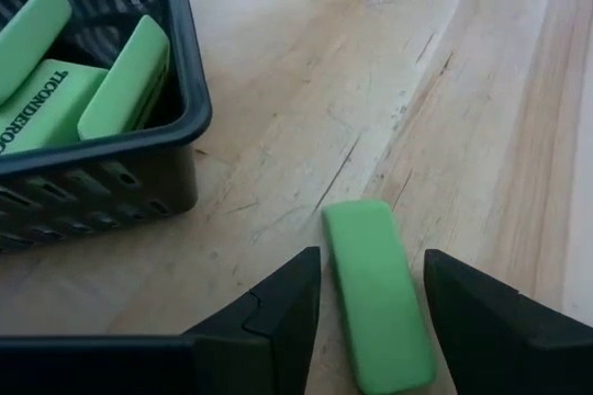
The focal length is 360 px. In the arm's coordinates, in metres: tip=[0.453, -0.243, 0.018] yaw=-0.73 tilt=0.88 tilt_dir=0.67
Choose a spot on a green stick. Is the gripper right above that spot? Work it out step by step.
Green stick: at (376, 295)
Going straight down, the gripper lands at: (373, 262)
Offset right in the image ~ -0.001 m
Offset up in the image ~ -0.011 m
Image right, in the arm's axes = (cos(yaw), sin(yaw)) = (cos(-0.73), sin(-0.73)) = (0.745, -0.667)
Image up, in the arm's axes = (-sin(yaw), cos(yaw)) = (0.667, 0.745)
Move = offset right * image right + offset up * image up = -0.001 * (0.745, -0.667) + (-0.011) * (0.667, 0.745) = (-0.008, -0.008) m
Target = tip + move = (0.453, -0.243) + (-0.008, -0.008) = (0.445, -0.251) m
Length of the move = sqrt((-0.008)**2 + (-0.008)**2) = 0.011 m
Lined up (within 0.02 m)? 0.011 < 0.02, so yes
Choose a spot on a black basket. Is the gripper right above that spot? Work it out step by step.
Black basket: at (108, 165)
Going straight down, the gripper lands at: (373, 262)
Offset right in the image ~ -0.062 m
Offset up in the image ~ 0.002 m
Image right, in the arm's axes = (cos(yaw), sin(yaw)) = (cos(-0.73), sin(-0.73)) = (0.745, -0.667)
Image up, in the arm's axes = (-sin(yaw), cos(yaw)) = (0.667, 0.745)
Move = offset right * image right + offset up * image up = -0.062 * (0.745, -0.667) + 0.002 * (0.667, 0.745) = (-0.045, 0.043) m
Target = tip + move = (0.453, -0.243) + (-0.045, 0.043) = (0.408, -0.200) m
Length of the move = sqrt((-0.045)**2 + 0.043**2) = 0.062 m
Lined up (within 0.02 m)? 0.062 >= 0.02, so no
